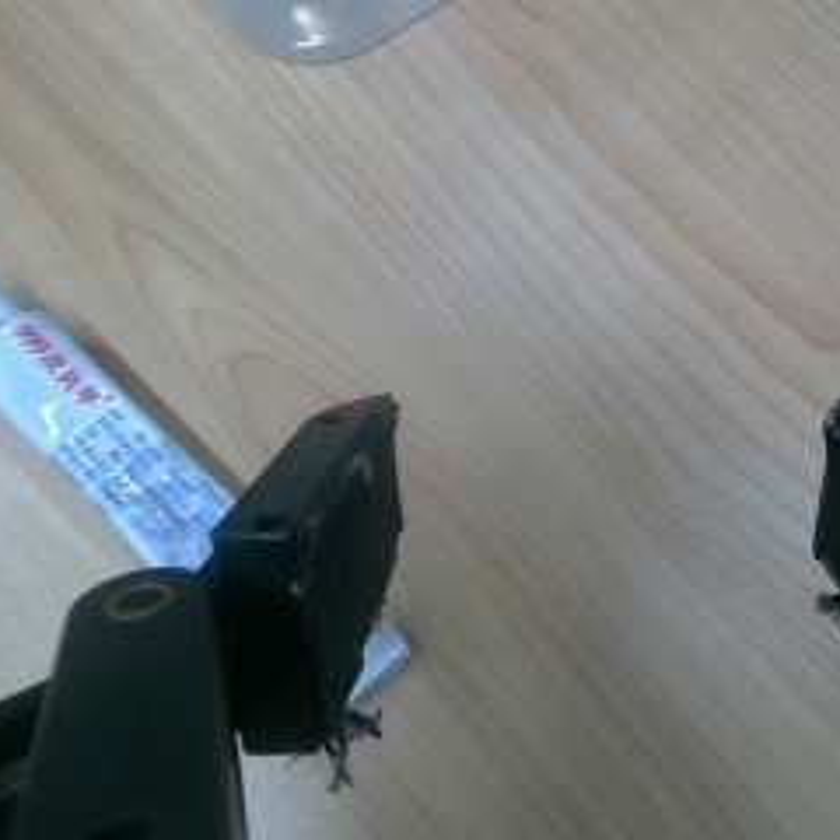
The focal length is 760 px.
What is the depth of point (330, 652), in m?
0.07
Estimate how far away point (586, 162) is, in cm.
21.3
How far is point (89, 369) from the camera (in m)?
0.16
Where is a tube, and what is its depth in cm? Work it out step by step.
Pixel: (82, 439)
Endpoints: (39, 446), (106, 379)
Span in the image = sqrt((106 - 39)^2 + (446 - 379)^2) = 95 px
Actual span ≈ 1.8 cm
Distance = focal length * actual span / span in the image = 760 * 1.8 / 95 = 14.4 cm
